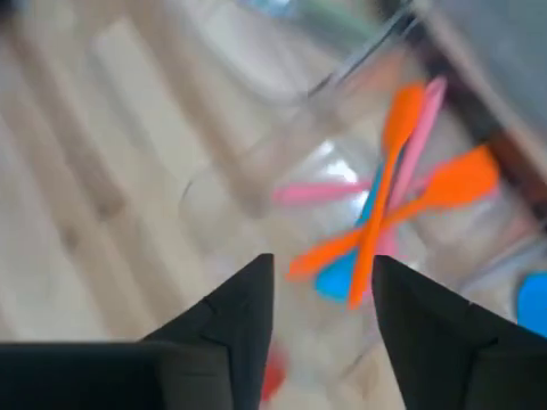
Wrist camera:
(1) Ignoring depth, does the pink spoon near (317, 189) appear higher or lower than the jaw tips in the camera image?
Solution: In the camera image, the pink spoon near (317, 189) appears higher than the jaw tips.
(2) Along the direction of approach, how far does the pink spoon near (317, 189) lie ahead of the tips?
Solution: That'd be 0.239 metres.
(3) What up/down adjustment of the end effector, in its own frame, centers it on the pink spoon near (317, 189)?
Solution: Move 0.051 metres down.
